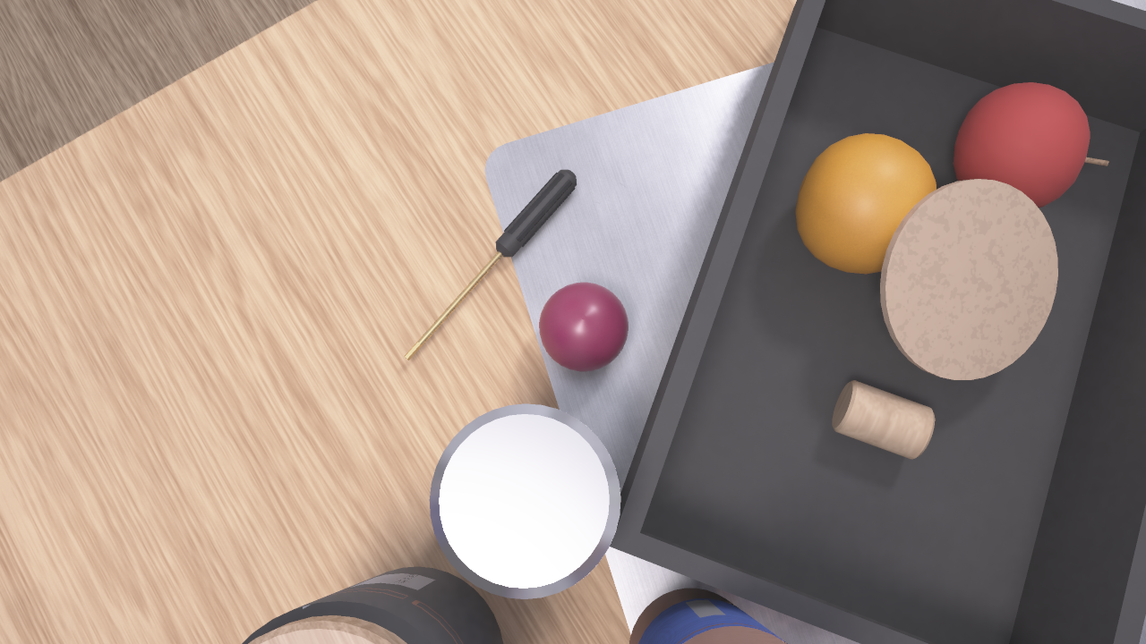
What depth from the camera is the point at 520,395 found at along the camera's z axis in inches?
16.23

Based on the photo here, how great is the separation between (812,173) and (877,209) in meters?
0.037

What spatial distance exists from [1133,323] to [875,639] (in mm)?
194

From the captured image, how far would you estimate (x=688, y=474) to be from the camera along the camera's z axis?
1.312 ft

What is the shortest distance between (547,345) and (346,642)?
0.174 m

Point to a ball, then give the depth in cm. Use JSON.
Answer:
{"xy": [584, 326], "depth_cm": 37.5}

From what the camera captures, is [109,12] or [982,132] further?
[109,12]

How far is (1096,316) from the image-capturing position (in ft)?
1.347

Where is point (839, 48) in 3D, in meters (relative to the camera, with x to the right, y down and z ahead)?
(0.143, -0.147, 0.445)

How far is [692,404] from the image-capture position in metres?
0.407

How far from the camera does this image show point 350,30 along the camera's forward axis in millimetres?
454

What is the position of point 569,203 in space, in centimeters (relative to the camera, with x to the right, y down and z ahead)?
(-0.2, -6.2, 43.2)

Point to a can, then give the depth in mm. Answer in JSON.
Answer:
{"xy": [525, 501], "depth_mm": 282}

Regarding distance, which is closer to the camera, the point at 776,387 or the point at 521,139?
the point at 776,387

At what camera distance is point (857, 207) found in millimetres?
363

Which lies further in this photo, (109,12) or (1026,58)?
(109,12)

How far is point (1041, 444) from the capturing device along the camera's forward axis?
401 millimetres

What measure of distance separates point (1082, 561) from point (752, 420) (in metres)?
0.149

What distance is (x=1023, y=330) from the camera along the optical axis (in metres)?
0.381
